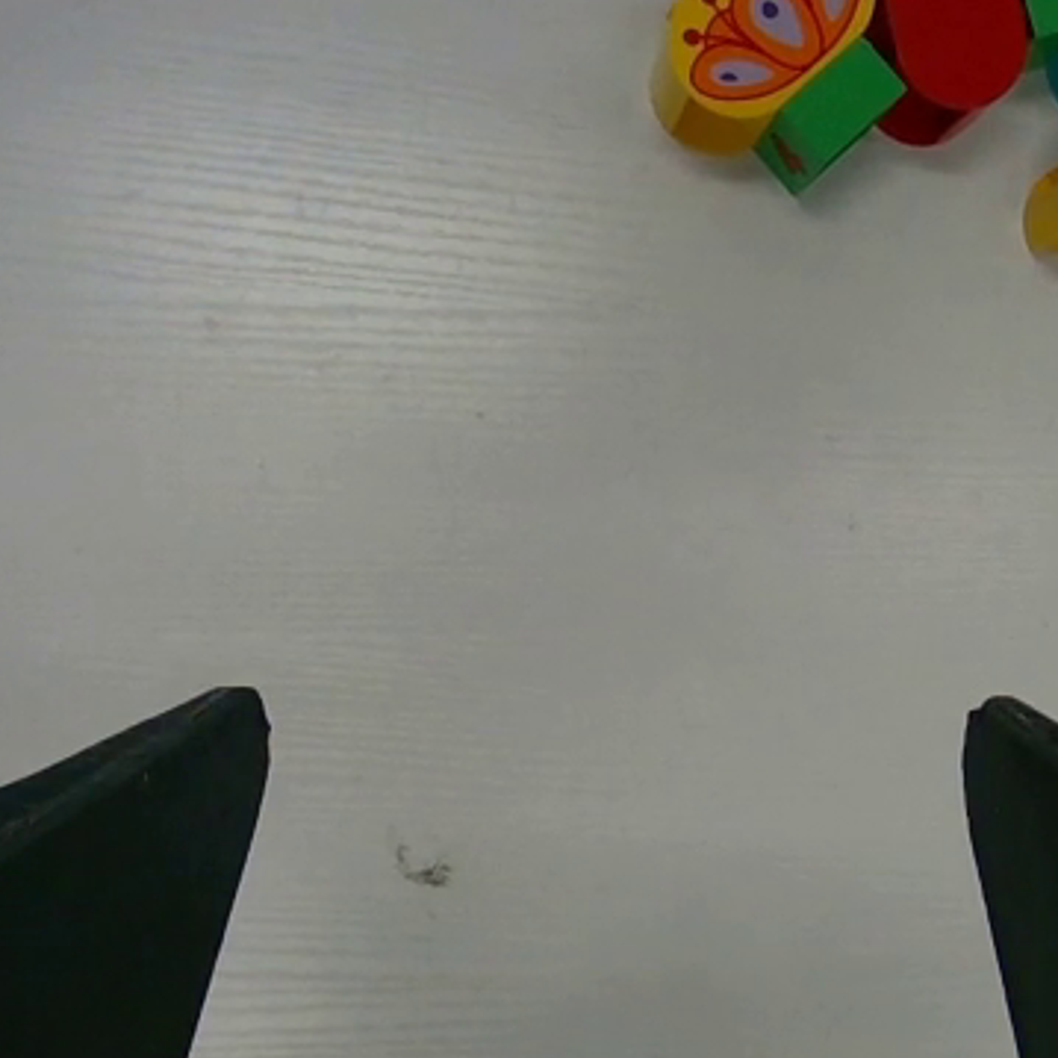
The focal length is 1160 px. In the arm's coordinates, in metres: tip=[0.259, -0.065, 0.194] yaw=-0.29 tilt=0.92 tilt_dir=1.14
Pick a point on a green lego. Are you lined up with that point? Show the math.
Green lego: pixel (841, 104)
Spot straight below the gripper: (516, 661)
Error right in the picture ~ 0.081 m
Error up in the picture ~ 0.148 m
Picture right, in the arm's axes = (cos(yaw), sin(yaw)) = (cos(-0.29), sin(-0.29)) = (0.958, -0.286)
Picture up, in the arm's axes = (-sin(yaw), cos(yaw)) = (0.286, 0.958)
Move = error right * picture right + error up * picture up = 0.081 * (0.958, -0.286) + 0.148 * (0.286, 0.958) = (0.120, 0.119) m
New position = tip + move = (0.259, -0.065) + (0.120, 0.119) = (0.379, 0.054) m
Distance to move = sqrt(0.120**2 + 0.119**2) = 0.169 m
Lined up (within 0.02 m)? 0.169 >= 0.02, so no
